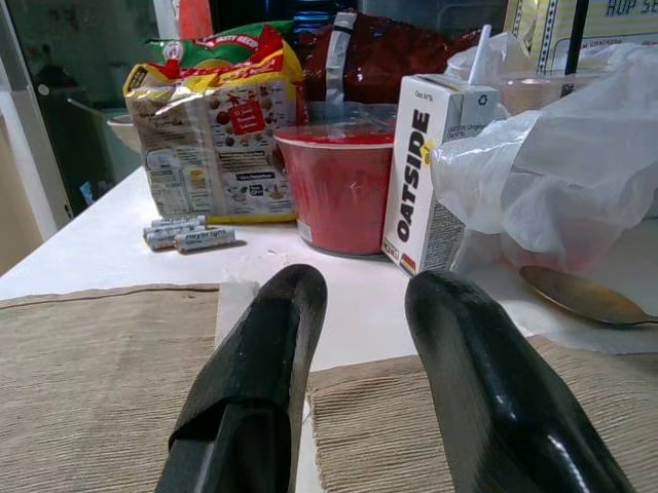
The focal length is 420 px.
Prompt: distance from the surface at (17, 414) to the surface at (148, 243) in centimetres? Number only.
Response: 18.3

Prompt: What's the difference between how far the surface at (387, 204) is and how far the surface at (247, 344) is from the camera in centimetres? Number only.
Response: 22.4

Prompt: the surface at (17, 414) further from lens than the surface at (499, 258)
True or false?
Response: false

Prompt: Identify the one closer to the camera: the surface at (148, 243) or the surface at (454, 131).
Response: surface at (454, 131)

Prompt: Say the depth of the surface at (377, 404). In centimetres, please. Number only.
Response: 17.8

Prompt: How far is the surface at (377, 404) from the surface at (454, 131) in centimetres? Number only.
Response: 14.5

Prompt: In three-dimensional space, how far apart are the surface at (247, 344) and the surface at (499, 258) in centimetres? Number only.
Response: 24.3

